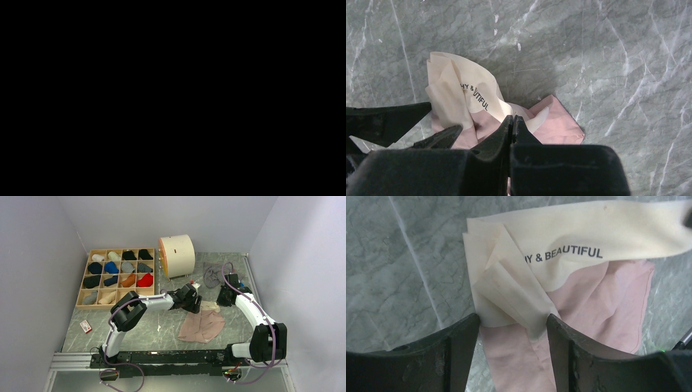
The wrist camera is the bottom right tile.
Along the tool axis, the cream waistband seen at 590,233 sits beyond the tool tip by 4.1 cm.
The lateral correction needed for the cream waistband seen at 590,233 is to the right.
